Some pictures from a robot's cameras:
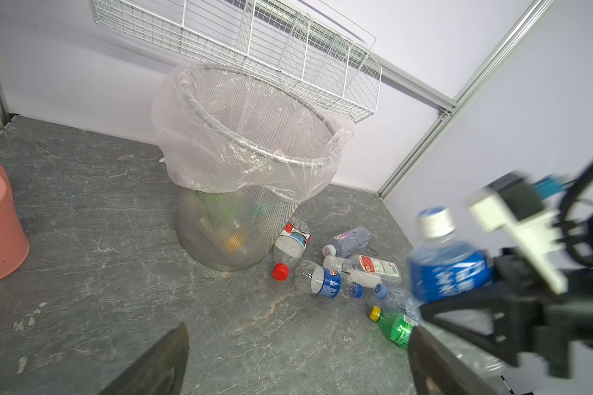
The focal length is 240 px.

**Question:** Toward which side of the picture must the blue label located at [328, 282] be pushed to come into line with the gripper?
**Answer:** left

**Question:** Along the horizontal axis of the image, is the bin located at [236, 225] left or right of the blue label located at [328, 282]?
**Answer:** left

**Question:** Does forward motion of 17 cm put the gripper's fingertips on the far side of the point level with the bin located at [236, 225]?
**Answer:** no

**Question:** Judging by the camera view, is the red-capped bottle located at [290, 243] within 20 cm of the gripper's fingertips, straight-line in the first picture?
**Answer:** no

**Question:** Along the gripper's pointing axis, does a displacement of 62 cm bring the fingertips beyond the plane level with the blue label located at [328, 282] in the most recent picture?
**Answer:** yes

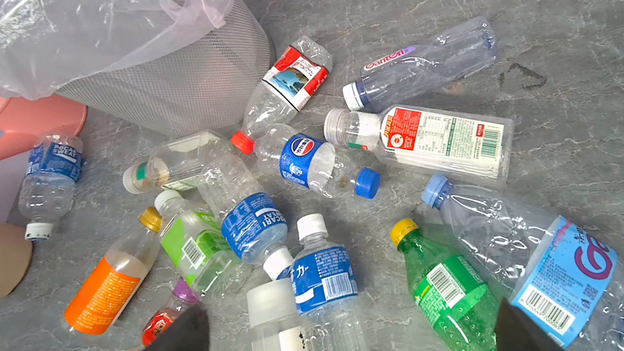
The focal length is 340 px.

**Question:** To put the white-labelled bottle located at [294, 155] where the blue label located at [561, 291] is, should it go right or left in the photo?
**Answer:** right

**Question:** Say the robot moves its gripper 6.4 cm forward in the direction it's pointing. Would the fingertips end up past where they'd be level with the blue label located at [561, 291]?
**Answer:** no

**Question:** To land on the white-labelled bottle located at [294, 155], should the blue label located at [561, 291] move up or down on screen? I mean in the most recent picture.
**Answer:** up

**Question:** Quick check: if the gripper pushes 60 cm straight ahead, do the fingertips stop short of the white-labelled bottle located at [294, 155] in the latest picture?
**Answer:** no

